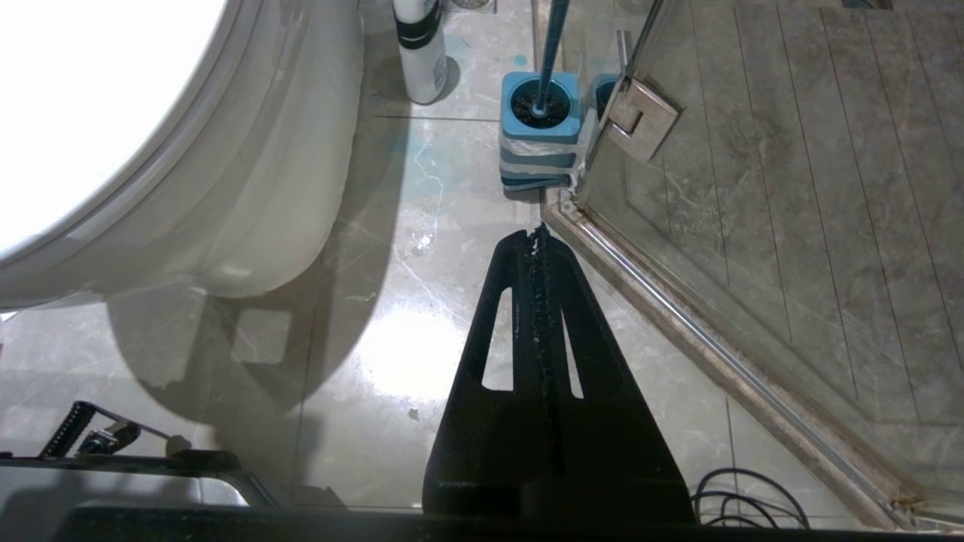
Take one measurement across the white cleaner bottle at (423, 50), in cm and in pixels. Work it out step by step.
Actual size ≈ 6.9 cm
Edge pixels: (400, 53), (445, 49)
Apparent size = √((445 − 400)² + (53 − 49)²) = 45 px
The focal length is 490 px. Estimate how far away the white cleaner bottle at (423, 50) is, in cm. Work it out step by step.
Distance from the camera = focal length × actual size / apparent size = 490 × 6.9 / 45 = 75.1 cm
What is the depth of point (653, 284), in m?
0.663
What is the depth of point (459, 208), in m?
0.749
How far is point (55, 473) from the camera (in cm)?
39.8
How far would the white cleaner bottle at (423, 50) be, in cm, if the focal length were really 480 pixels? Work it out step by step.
Distance from the camera = focal length × actual size / apparent size = 480 × 6.9 / 45 = 73.6 cm
